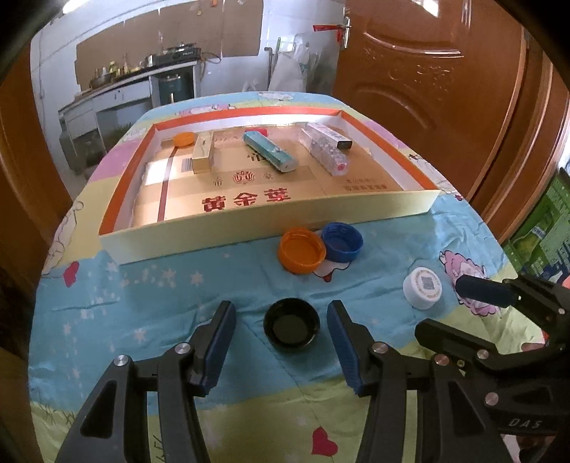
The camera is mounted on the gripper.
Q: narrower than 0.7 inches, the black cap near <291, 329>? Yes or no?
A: No
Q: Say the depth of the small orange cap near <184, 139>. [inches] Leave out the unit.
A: 9.5
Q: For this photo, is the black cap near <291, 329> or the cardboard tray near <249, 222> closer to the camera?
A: black cap
